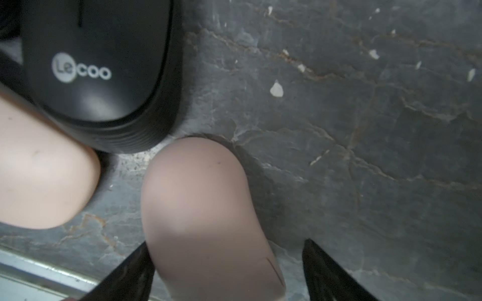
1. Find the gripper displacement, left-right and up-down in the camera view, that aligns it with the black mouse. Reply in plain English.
Just 0.048 m left and 0.091 m up.
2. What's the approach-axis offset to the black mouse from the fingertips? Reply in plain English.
0.008 m or so.
